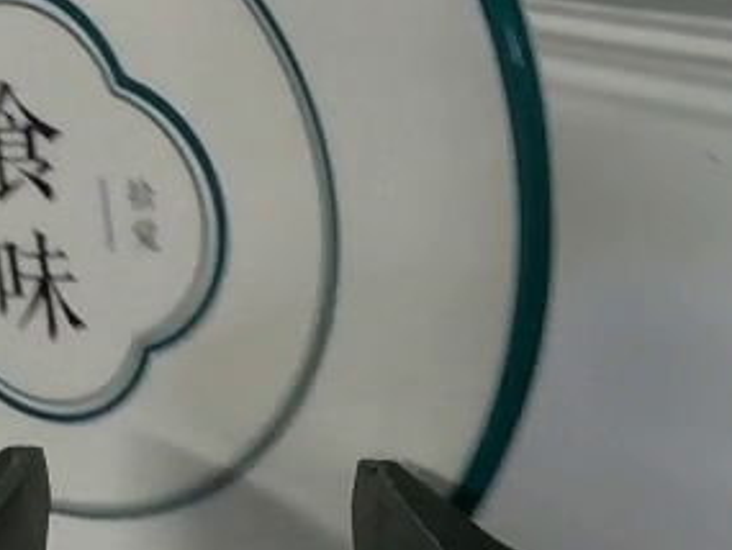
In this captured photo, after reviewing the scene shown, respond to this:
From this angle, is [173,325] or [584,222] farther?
[584,222]

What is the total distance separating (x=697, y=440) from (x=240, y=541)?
206mm

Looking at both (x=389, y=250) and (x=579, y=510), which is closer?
(x=389, y=250)

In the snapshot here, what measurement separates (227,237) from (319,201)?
0.016 metres

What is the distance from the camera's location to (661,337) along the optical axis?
0.335 metres

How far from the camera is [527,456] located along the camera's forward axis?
35.7 centimetres

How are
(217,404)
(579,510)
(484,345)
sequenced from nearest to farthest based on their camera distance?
(484,345)
(217,404)
(579,510)

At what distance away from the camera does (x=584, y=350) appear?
0.349 metres

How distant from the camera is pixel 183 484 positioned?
158 millimetres

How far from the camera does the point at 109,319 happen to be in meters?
0.158

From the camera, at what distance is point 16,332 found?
16.7cm

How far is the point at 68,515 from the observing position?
0.550ft

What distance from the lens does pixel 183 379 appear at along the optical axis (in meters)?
0.154

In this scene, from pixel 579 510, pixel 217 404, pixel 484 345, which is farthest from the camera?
pixel 579 510

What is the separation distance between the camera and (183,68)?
5.48 inches

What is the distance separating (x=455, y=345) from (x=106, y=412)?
0.063 metres

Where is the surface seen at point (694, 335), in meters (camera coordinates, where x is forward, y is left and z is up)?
(0.328, -0.100, -0.019)

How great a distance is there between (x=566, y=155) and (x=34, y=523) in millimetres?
272

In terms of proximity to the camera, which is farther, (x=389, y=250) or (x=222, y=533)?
(x=222, y=533)

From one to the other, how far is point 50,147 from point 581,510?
243 millimetres

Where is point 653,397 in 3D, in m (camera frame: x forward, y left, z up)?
(0.333, -0.089, -0.039)

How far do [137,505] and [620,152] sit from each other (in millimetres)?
237

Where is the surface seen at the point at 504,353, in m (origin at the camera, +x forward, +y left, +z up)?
(0.130, -0.017, -0.010)
